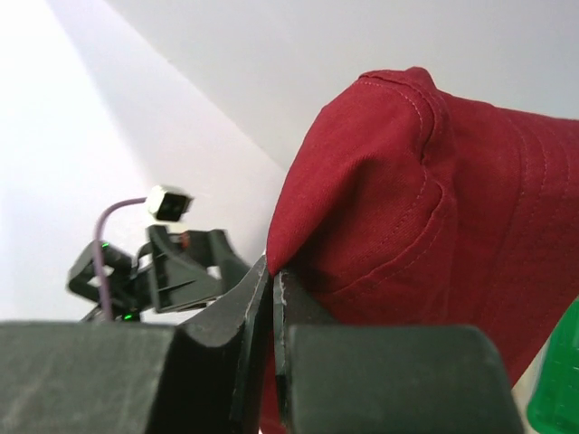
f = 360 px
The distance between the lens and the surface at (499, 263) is 15.7 centimeters.
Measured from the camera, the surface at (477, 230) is 15.0 centimeters away.
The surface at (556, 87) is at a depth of 46.9 centimeters.
